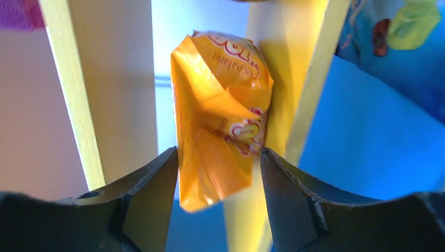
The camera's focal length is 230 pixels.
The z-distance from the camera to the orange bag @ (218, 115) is 158 mm.
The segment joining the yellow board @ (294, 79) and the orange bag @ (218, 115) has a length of 56 mm.
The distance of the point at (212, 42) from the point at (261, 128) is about 71 mm.
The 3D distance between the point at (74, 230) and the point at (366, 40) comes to 239 mm.
